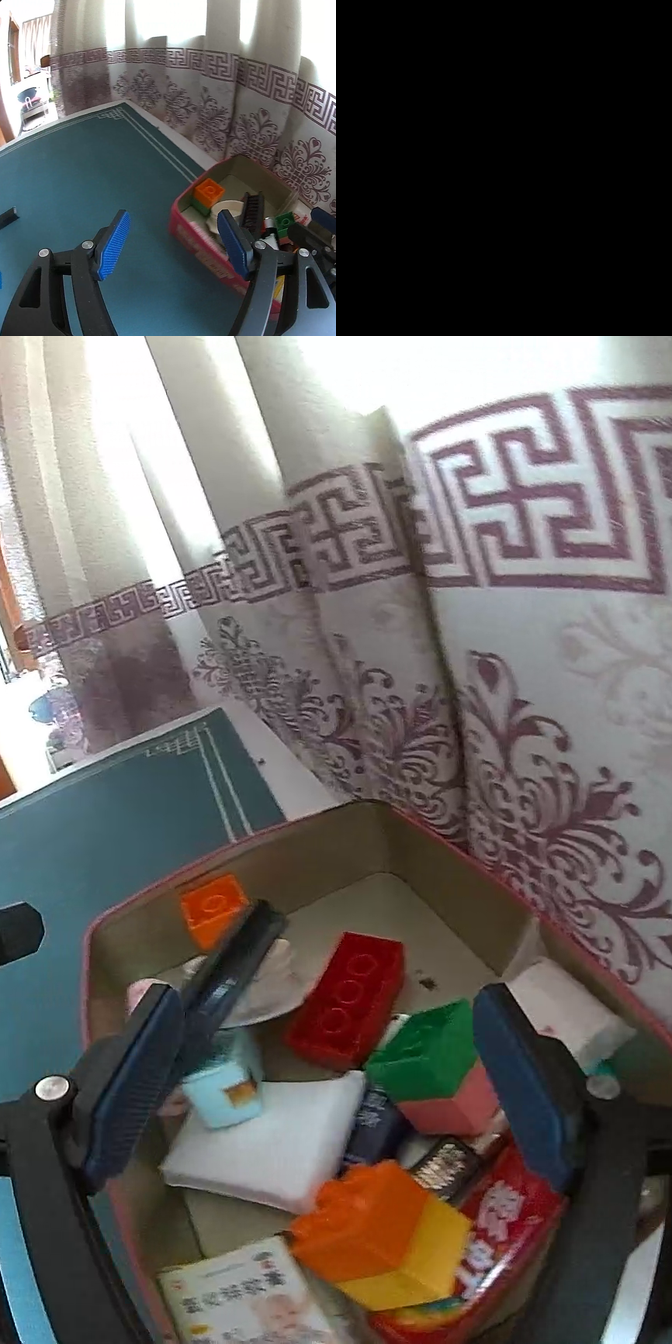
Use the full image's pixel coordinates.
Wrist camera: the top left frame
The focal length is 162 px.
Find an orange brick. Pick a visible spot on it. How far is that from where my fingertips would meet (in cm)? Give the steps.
Where the fingertips would meet: pixel (171, 212), depth ≈ 13.1 cm
Orange brick: pixel (208, 190), depth ≈ 23.0 cm
Forward = object depth - fingertip depth = 23.0 - 13.1 = 9.9 cm
Right of the fingertips ≈ 5.2 cm
Down from the fingertips ≈ -0.5 cm
Straight-line distance = sqrt(forward^2 + right^2 + down^2) = sqrt(9.9^2 + 5.2^2 + (-0.5)^2) = 11.2 cm
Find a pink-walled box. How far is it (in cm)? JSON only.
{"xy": [196, 245], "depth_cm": 17.2}
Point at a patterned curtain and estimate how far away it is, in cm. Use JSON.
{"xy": [254, 113], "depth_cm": 22.0}
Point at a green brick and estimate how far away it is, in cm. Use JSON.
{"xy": [284, 222], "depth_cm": 19.4}
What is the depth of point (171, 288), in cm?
16.1
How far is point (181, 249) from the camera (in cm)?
20.2
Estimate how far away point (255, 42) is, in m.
0.159
